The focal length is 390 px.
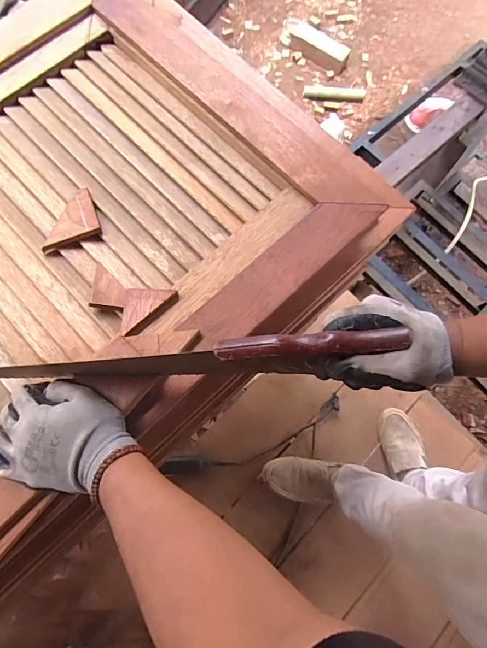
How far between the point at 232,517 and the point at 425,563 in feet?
2.072

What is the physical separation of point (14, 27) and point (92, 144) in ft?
0.739

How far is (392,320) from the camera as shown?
327 millimetres

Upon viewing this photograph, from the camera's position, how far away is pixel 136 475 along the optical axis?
338 millimetres

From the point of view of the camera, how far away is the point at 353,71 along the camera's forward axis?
2232mm

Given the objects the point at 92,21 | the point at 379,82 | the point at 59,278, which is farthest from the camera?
the point at 379,82

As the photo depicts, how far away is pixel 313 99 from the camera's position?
2.182 metres

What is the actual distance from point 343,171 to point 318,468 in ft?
2.521

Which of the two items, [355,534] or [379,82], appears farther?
[379,82]

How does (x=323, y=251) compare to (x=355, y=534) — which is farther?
(x=355, y=534)

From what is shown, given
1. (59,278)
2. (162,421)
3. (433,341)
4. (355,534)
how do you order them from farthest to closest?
(355,534) → (59,278) → (162,421) → (433,341)

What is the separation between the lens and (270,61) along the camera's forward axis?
2.269 meters

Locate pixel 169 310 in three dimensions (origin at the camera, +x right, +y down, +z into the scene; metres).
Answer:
(-0.090, -0.017, 0.484)

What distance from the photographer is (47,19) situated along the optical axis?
599 mm

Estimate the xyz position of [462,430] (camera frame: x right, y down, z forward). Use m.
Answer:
(0.627, 0.307, 1.133)

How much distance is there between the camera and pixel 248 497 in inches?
43.51

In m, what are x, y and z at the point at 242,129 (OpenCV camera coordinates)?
(-0.002, -0.264, 0.536)

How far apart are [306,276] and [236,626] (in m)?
0.355

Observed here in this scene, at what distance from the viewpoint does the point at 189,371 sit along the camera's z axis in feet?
1.411

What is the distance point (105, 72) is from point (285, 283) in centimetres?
43.7

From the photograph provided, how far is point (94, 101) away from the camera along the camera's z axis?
0.579 meters

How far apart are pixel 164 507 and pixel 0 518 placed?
20.1cm

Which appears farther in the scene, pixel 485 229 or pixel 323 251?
pixel 485 229
